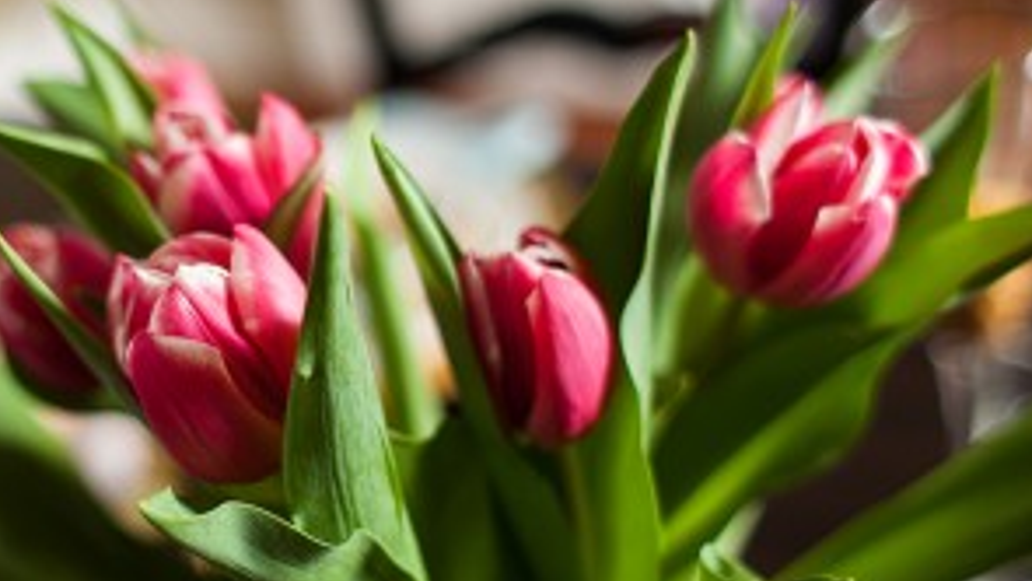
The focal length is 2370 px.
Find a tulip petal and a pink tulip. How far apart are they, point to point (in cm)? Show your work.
Tulip petal: at (568, 358), depth ≈ 52.5 cm
Pink tulip: at (211, 348), depth ≈ 50.7 cm
Offset across the image ≈ 7.9 cm
Depth offset = 52.5 - 50.7 = 1.8 cm
Distance = √(offset across the image² + depth offset²) = √(7.9² + 1.8²) = 8.1 cm
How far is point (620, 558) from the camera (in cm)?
57.9
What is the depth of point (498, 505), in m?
0.591
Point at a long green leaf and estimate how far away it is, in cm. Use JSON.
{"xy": [488, 432], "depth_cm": 56.9}
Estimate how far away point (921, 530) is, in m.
0.592
